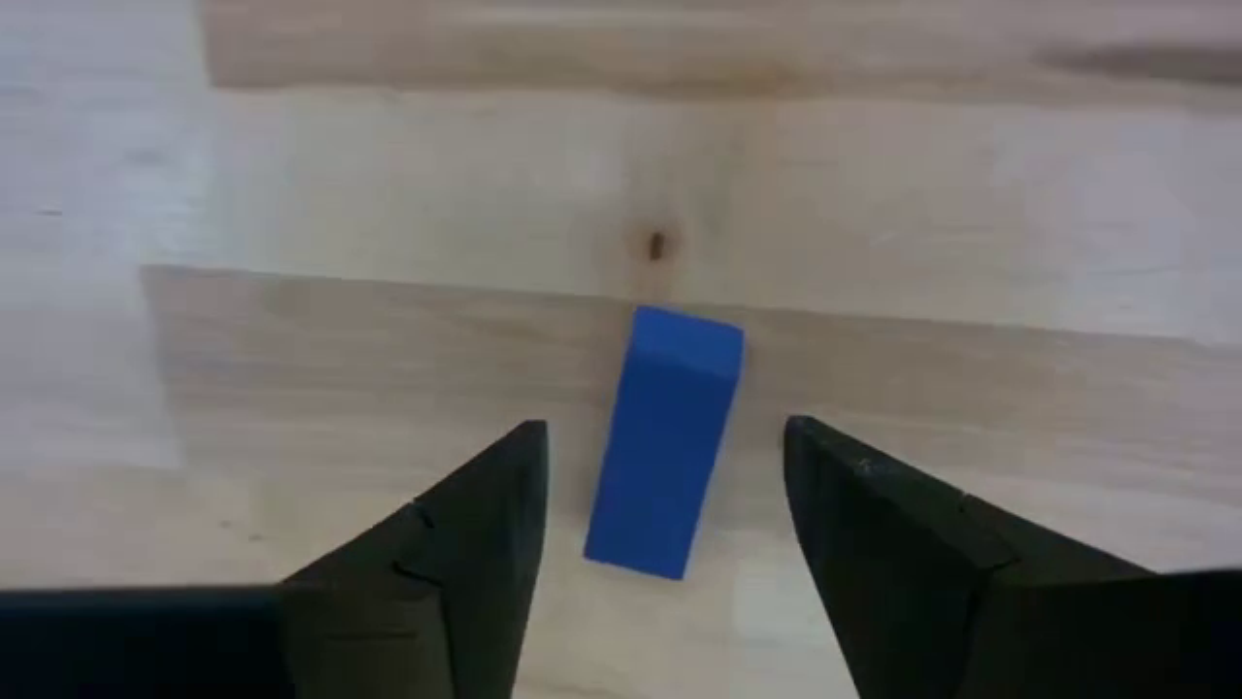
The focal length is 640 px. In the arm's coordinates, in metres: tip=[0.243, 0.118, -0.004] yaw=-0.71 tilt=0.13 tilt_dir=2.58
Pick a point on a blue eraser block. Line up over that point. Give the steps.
Blue eraser block: pixel (684, 358)
Where the gripper would land: (678, 456)
Offset right in the image ≈ 0.000 m
Offset up in the image ≈ 0.017 m
Image right, in the arm's axes = (cos(yaw), sin(yaw)) = (cos(-0.71), sin(-0.71)) = (0.758, -0.652)
Image up, in the arm's axes = (-sin(yaw), cos(yaw)) = (0.652, 0.758)
Move = offset right × image right + offset up × image up = 0.000 × (0.758, -0.652) + 0.017 × (0.652, 0.758) = (0.011, 0.013) m
Goal = tip + move = (0.243, 0.118) + (0.011, 0.013) = (0.254, 0.131) m
Distance to move = √(0.011² + 0.013²) = 0.017 m
Lined up before moving (within 0.02 m)? 0.017 < 0.02, so yes
